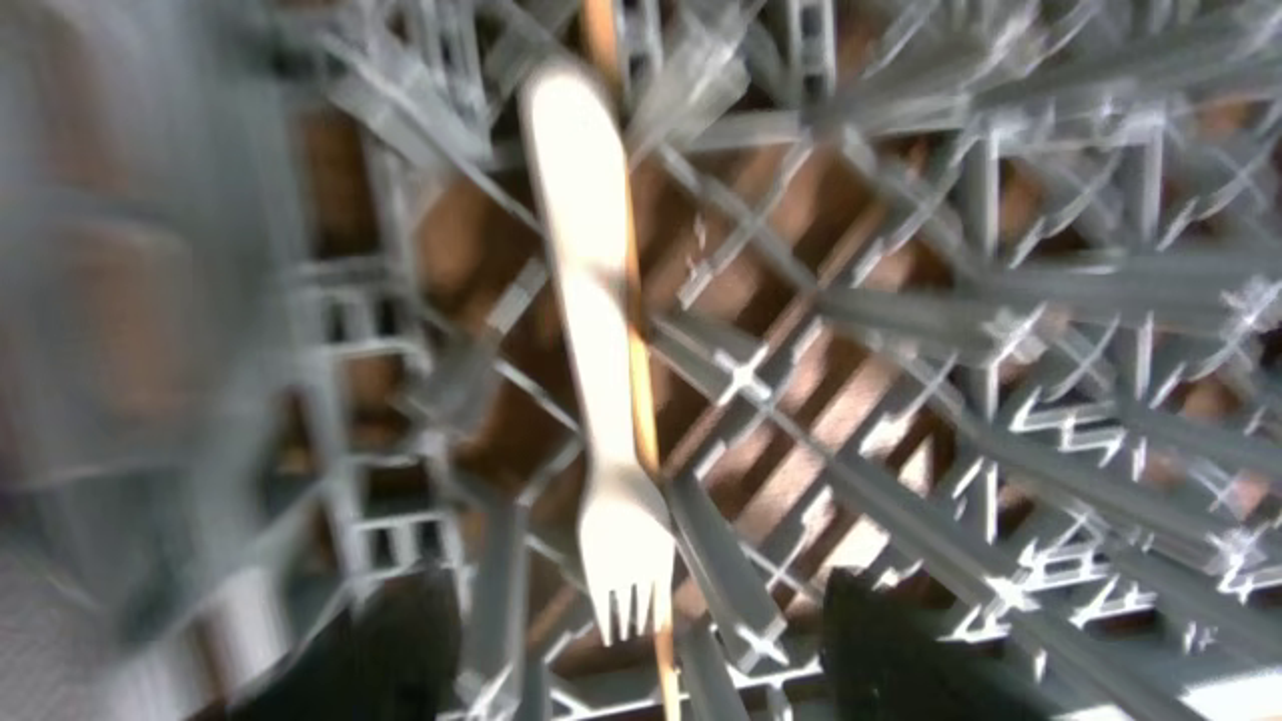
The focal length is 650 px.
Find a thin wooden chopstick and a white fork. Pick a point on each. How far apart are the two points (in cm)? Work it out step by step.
Thin wooden chopstick: pixel (642, 431), depth ≈ 18.2 cm
White fork: pixel (595, 319), depth ≈ 17.1 cm
Offset across the image ≈ 3.3 cm
Depth offset = 18.2 − 17.1 = 1.1 cm
Straight-line distance = √(offset across the image² + depth offset²) = √(3.3² + 1.1²) = 3.5 cm
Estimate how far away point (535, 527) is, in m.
0.203
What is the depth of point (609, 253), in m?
0.169
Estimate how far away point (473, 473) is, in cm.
20.4
